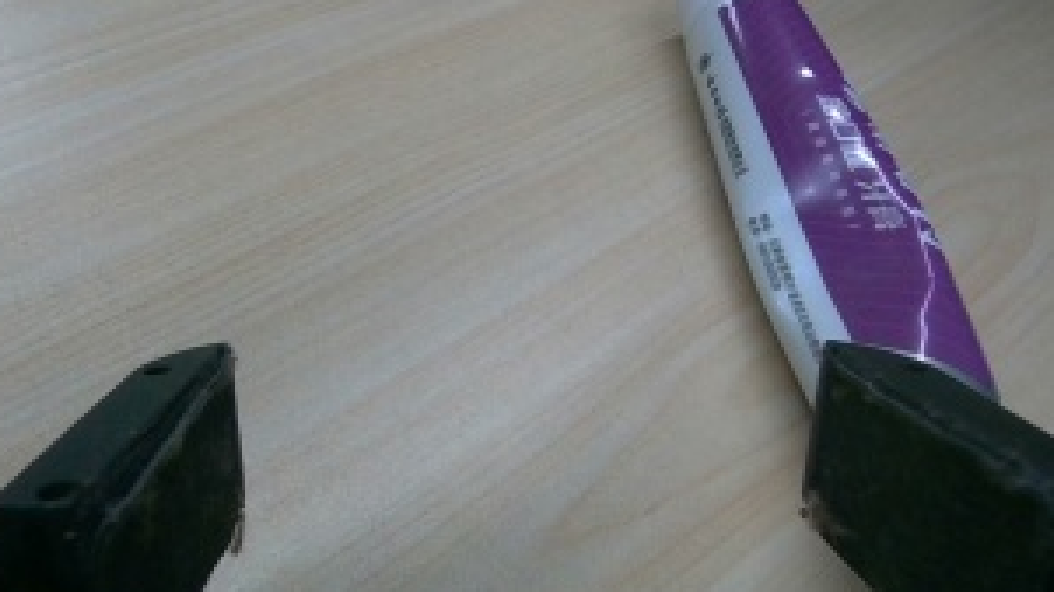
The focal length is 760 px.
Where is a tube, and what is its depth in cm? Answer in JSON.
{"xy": [845, 257], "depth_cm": 15.3}
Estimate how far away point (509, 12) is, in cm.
21.7
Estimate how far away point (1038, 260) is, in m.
0.19
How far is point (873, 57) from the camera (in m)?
0.23
